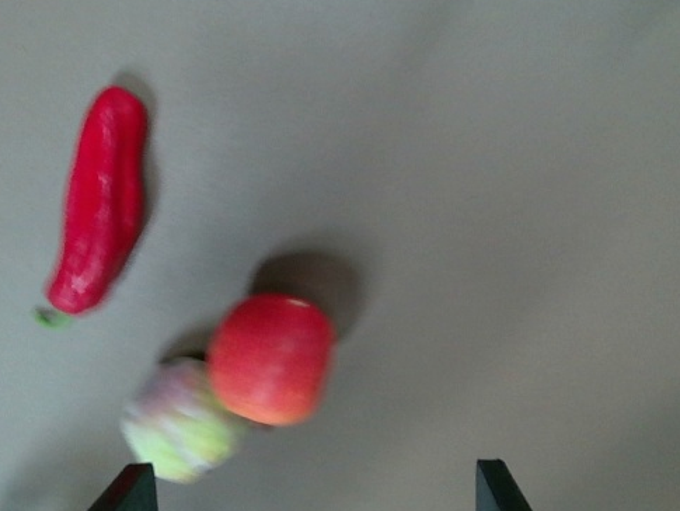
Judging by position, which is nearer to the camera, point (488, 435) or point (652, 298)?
point (652, 298)

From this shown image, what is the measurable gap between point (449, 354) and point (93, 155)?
25.0 centimetres

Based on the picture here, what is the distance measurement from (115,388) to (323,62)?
269 millimetres

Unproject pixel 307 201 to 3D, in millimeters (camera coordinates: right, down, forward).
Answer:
(-19, -31, 317)

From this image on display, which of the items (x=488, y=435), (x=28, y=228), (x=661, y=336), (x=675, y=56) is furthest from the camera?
(x=488, y=435)

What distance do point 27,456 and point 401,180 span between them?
362 millimetres

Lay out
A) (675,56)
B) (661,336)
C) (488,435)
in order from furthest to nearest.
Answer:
(488,435) > (661,336) > (675,56)

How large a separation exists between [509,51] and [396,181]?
0.292 ft

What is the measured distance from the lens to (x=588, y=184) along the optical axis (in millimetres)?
307

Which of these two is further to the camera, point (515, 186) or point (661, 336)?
point (661, 336)

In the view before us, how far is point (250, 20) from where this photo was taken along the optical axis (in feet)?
0.887

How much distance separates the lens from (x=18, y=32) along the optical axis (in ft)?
0.905

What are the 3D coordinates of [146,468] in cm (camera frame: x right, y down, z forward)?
(-5.1, 5.6, 14.1)

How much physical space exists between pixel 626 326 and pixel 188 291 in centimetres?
28.9

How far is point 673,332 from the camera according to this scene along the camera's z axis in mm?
357

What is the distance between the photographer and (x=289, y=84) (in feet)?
0.935

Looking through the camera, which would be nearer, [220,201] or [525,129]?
[525,129]

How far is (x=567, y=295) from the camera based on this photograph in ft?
1.130

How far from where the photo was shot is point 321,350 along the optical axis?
319 mm

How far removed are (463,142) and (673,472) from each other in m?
0.339

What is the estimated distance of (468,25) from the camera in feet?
0.882

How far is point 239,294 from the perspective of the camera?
0.349 metres

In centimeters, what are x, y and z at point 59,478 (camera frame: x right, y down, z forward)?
(-22.6, 17.9, 43.3)
